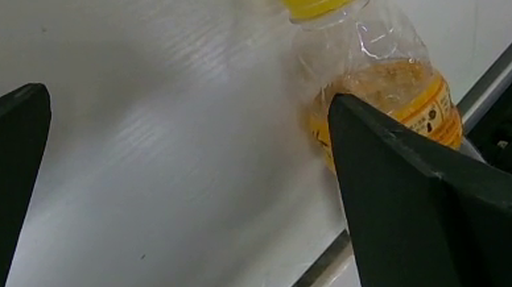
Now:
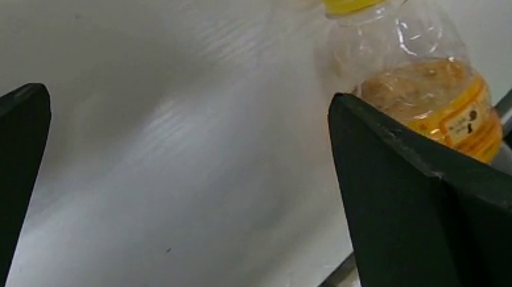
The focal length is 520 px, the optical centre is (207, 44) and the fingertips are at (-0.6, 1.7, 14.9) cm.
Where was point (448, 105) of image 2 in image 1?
[408, 106]
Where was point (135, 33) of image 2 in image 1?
[102, 44]
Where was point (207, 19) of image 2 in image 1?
[174, 27]
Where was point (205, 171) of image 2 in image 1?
[177, 176]
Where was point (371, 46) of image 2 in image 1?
[335, 49]
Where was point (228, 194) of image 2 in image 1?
[201, 197]
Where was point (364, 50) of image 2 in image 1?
[328, 53]
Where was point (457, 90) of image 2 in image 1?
[417, 90]
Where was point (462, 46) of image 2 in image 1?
[422, 47]
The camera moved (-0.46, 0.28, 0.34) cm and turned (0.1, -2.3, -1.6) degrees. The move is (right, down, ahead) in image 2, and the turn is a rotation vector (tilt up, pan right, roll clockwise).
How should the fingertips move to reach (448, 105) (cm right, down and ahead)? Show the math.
In image 1: (408, 106)
Lens distortion: small
Without the rotation = (408, 106) rotated by (-0.1, 2.3, 1.6) degrees = (431, 114)
Parallax in x = 431 − 448 = -17 px
Pixels from centre = 431 − 207 = 224 px
Depth = (focal length × move right − pixels from centre × move ahead) / parallax = (520 × (-0.46) − 224 × 0.34) / (-17) = (-239.2 − 76.16) / (-17) = -315.36 / (-17) = 18.6 cm
Right of the camera = (x − centre x) × depth / focal length = (448 − 207) × 18.6 / 520 = 8.6 cm
Down from the camera = (y − centre y) × depth / focal length = (105 − 44) × 18.6 / 520 = 2.2 cm
Offset = (right, down, depth) − fingertips = (8.6, 2.2, 18.6) − (-0.6, 1.7, 14.9) = (9.2, 0.5, 3.7) cm
Between the fingers? no
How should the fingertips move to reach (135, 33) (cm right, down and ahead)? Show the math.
In image 1: (102, 44)
Lens distortion: small, but the parallax is too slight for a reliable depth
Depth ≈ 17.6 cm
Right of the camera = (x − centre x) × depth / focal length = (135 − 207) × 17.6 / 520 = -2.4 cm
Down from the camera = (y − centre y) × depth / focal length = (33 − 44) × 17.6 / 520 = -0.4 cm
Offset = (right, down, depth) − fingertips = (-2.4, -0.4, 17.6) − (-0.6, 1.7, 14.9) = (-1.8, -2.1, 2.7) cm
Between the fingers? no
